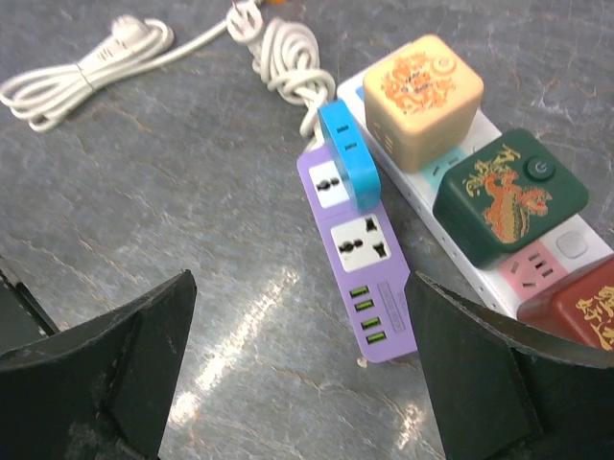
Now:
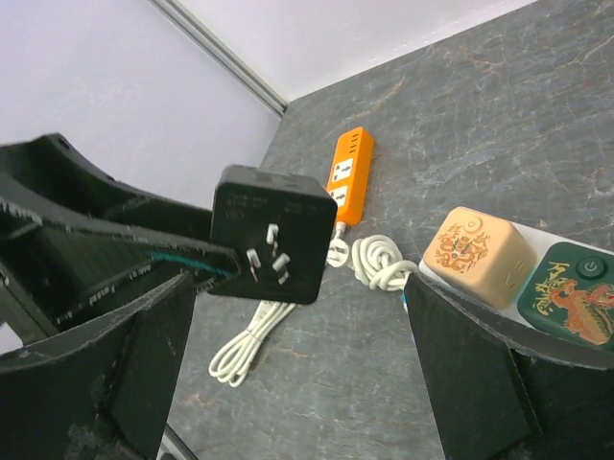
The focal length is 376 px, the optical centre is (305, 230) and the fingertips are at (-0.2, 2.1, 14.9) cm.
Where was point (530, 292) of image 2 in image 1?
[467, 166]
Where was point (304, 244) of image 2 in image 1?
out of view
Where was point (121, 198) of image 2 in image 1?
out of view
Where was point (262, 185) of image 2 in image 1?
out of view
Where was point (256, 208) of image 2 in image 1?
out of view
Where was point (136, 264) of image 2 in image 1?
out of view
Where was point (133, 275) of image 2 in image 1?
out of view
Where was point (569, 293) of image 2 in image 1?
[504, 184]
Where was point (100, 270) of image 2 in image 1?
out of view
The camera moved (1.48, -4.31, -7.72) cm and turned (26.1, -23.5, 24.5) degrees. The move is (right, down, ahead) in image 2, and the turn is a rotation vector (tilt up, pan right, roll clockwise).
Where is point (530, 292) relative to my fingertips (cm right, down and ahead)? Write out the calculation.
In image 1: (467, 166)
Lens distortion: small
Corrected for the turn = (467, 166) rotated by (-26.1, 23.5, -24.5) degrees = (676, 223)
Shift in x = 676 - 530 = 146 px
Pixels from centre = 676 - 305 = 371 px
Depth = (focal length * move right - pixels from centre * move ahead) / shift = (376 * 1.48 - 371 * (-7.72)) / 146 = (556.48 - (-2864.12)) / 146 = 3420.6 / 146 = 23.4 cm
Right of the camera = (x - centre x) * depth / focal length = (530 - 305) * 23.4 / 376 = 14.0 cm
Down from the camera = (y - centre y) * depth / focal length = (292 - 230) * 23.4 / 376 = 3.9 cm
From the fingertips = (right, down, depth) - fingertips = (14.0, 3.9, 23.4) - (-0.2, 2.1, 14.9) = (14.2, 1.8, 8.5) cm
Between the fingers? no
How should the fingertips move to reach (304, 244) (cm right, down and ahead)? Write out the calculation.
In image 1: out of view, so can't triangulate
Depth by eye: about 18.4 cm
Right of the camera = (x - centre x) * depth / focal length = (304 - 305) * 18.4 / 376 = 0.0 cm
Down from the camera = (y - centre y) * depth / focal length = (244 - 230) * 18.4 / 376 = 0.7 cm
From the fingertips = (right, down, depth) - fingertips = (0.0, 0.7, 18.4) - (-0.2, 2.1, 14.9) = (0.2, -1.4, 3.5) cm
Between the fingers? no
